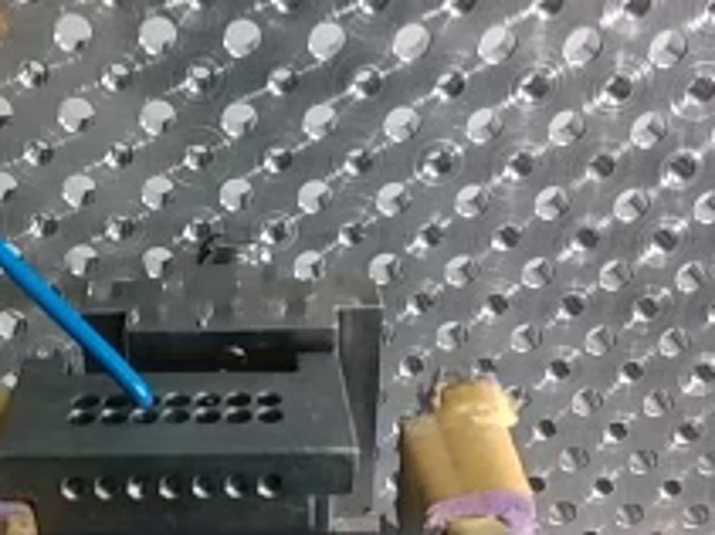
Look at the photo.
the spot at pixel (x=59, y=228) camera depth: 10.3 in.
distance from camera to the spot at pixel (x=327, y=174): 10.4 in.
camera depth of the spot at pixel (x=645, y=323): 11.6 in.
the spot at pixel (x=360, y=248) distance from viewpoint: 10.8 in.
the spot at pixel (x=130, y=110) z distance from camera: 9.8 in.
